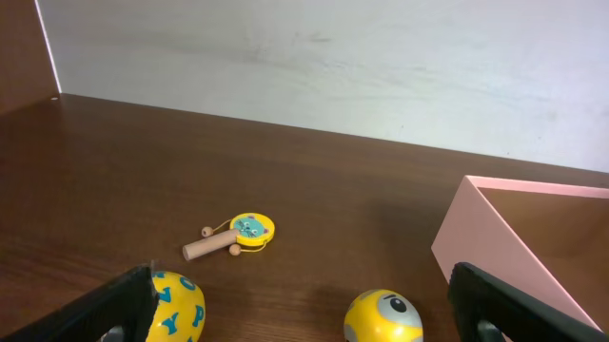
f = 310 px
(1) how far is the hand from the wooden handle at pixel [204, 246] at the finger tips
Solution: 23.6 cm.
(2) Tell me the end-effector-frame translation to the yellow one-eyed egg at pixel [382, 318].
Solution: 5.4 cm right; 11.6 cm down; 7.8 cm forward.
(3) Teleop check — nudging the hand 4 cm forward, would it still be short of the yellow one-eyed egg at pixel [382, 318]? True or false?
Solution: True.
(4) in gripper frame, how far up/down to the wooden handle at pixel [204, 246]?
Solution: 12.9 cm down.
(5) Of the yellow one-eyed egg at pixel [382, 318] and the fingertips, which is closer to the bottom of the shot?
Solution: The yellow one-eyed egg at pixel [382, 318].
